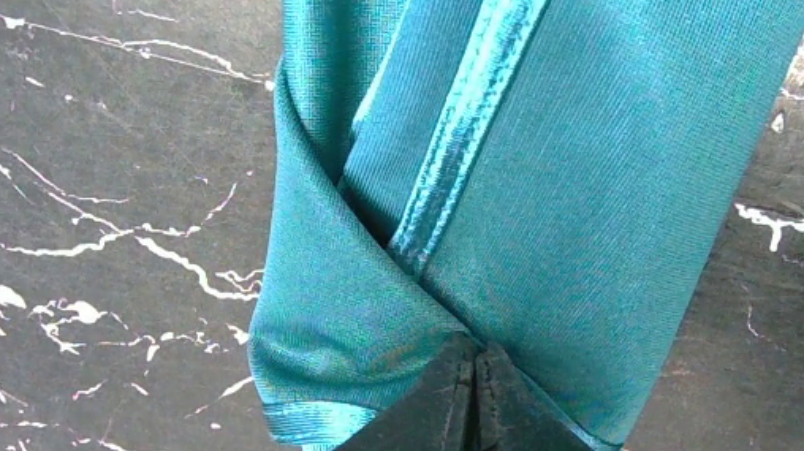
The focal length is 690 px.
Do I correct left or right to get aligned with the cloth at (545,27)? right
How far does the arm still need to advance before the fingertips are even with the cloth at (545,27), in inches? 1
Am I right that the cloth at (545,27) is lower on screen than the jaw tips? no
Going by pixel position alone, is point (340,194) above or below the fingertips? above
